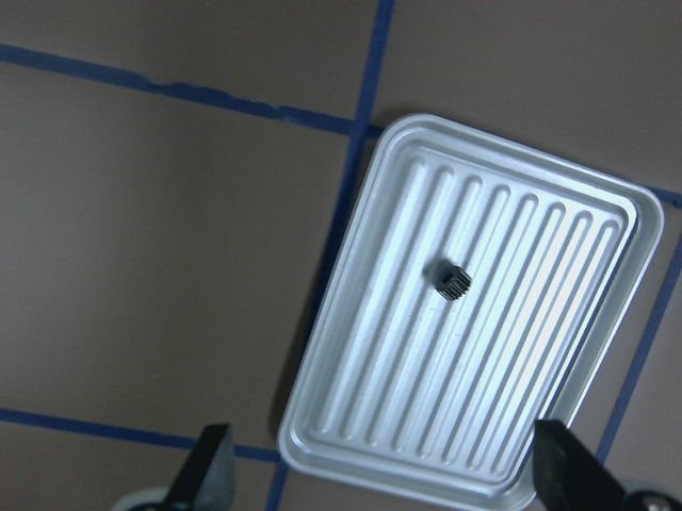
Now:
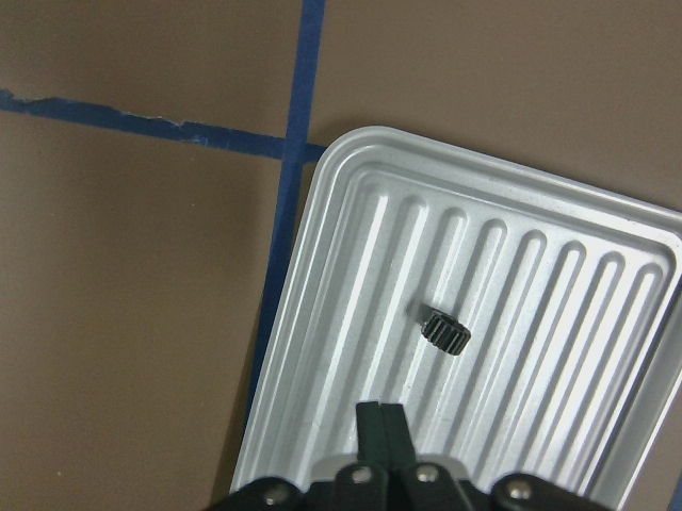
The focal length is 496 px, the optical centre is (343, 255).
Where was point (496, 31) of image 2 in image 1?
[510, 48]
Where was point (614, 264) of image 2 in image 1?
[584, 220]
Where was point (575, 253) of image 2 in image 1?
[558, 212]
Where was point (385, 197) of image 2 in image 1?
[424, 166]
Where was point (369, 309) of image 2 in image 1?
[408, 250]
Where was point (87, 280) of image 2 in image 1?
[197, 223]
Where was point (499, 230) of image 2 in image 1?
[504, 193]
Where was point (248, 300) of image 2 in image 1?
[318, 241]
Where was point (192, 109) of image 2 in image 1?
[286, 96]
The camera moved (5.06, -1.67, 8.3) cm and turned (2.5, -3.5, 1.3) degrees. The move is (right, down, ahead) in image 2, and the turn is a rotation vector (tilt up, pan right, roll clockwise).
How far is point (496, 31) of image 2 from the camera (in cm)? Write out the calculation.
Same point in image 1: (510, 48)
Lens distortion: small
Without the rotation = (510, 48) rotated by (-2.5, 3.5, -1.3) degrees = (537, 65)
Shift in x = 537 − 496 = 41 px
Pixels from centre = 537 − 343 = 194 px
Depth = (focal length × move right − pixels from centre × move ahead) ÷ shift = (496 × 5.06 − 194 × 8.3) ÷ 41 = (2509.76 − 1610.2) ÷ 41 = 899.56 ÷ 41 = 21.9 cm
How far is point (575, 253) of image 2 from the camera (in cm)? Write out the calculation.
Same point in image 1: (558, 212)
Lens distortion: small
Without the rotation = (558, 212) rotated by (-2.5, 3.5, -1.3) degrees = (593, 227)
Shift in y = 227 − 253 = -26 px
Pixels from centre = 227 − 255 = -28 px
Depth = (focal length × move down − pixels from centre × move ahead) ÷ shift = (496 × (-1.67) − (-28) × 8.3) ÷ (-26) = (-828.32 − (-232.4)) ÷ (-26) = -595.92 ÷ (-26) = 22.9 cm
